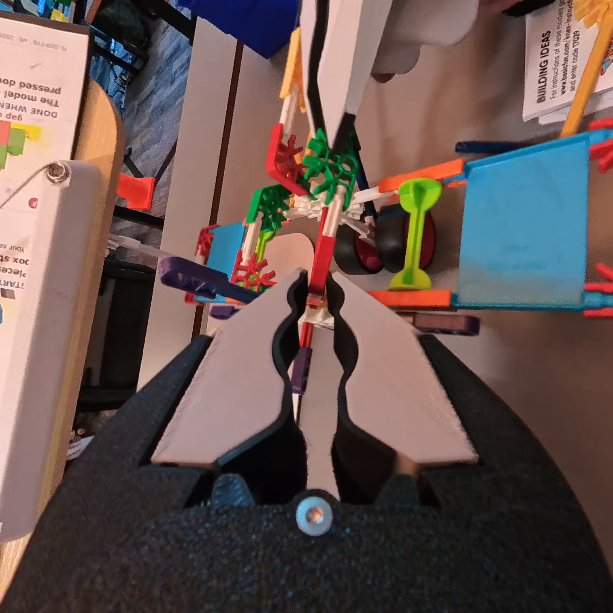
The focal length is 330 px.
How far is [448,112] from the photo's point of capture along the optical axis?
21.4 cm

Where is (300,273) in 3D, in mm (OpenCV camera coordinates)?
(-2, -13, 127)

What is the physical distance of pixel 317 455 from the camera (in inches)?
10.05

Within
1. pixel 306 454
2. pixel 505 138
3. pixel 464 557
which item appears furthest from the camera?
pixel 306 454

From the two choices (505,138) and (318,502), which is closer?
(318,502)

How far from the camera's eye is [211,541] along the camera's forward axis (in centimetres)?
4.9

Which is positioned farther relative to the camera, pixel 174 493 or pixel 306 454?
pixel 306 454

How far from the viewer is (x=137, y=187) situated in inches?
116.80

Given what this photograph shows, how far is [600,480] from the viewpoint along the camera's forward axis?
0.138 m

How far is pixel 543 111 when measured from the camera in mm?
164

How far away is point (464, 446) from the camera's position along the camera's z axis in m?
0.064

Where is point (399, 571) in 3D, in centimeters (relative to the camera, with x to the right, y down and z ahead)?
(1.3, 3.7, 4.5)

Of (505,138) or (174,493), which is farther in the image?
(505,138)

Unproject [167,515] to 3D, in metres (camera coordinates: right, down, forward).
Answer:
(-0.023, 0.035, 0.056)

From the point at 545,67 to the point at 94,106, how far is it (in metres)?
0.256

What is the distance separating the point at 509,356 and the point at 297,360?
120 millimetres

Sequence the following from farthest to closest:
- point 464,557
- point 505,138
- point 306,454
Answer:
point 306,454, point 505,138, point 464,557

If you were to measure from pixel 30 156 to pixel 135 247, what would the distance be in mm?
73

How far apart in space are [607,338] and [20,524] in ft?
1.027

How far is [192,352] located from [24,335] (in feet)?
0.469

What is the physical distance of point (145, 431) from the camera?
0.070 m

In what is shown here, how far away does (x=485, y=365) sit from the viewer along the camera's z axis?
6.99 inches

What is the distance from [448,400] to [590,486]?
131 millimetres
